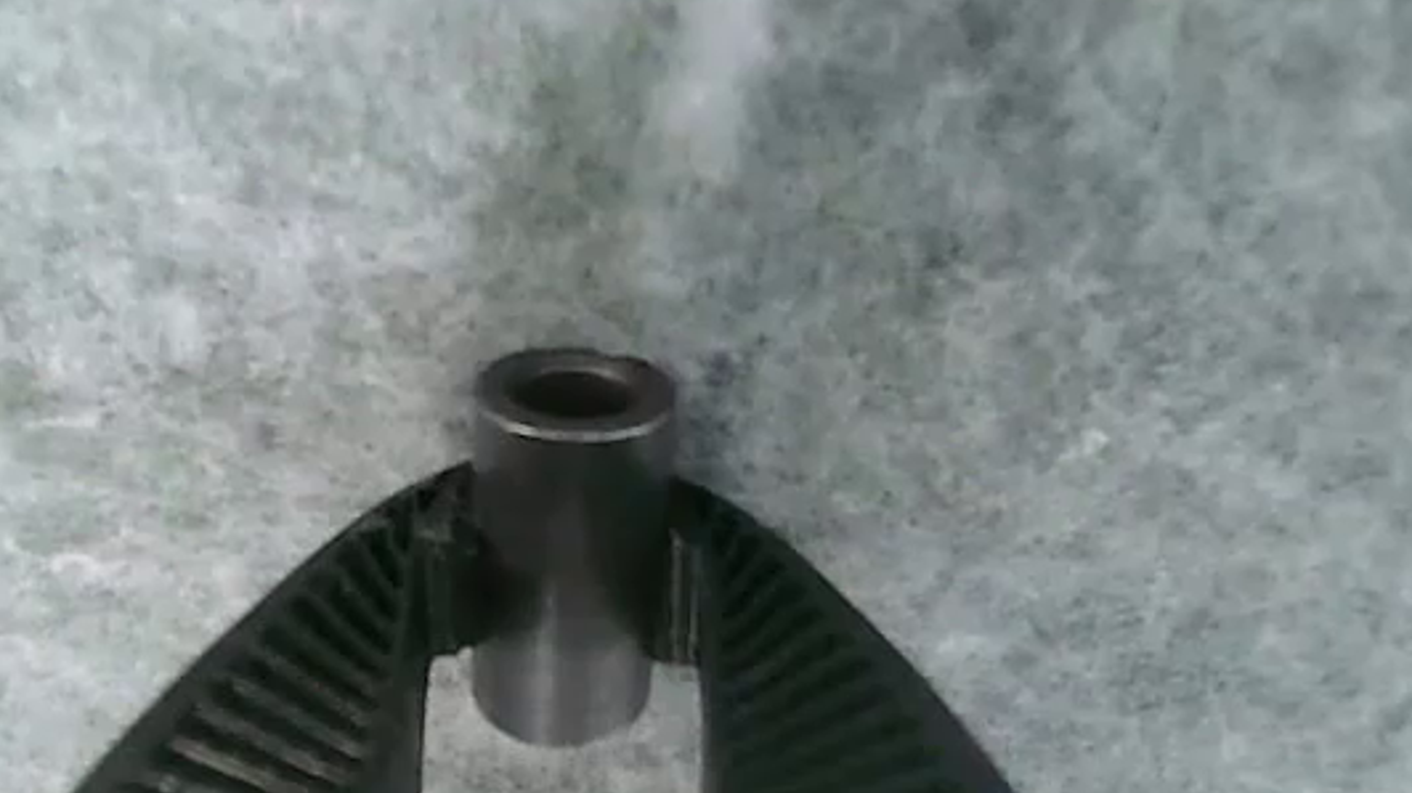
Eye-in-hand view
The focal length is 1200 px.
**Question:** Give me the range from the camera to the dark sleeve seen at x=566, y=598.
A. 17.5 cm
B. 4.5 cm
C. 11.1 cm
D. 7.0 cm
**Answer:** C

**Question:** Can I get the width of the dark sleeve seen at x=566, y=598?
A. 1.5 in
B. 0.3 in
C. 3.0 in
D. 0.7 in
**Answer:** D

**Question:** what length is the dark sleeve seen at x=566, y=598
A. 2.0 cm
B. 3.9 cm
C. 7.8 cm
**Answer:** B

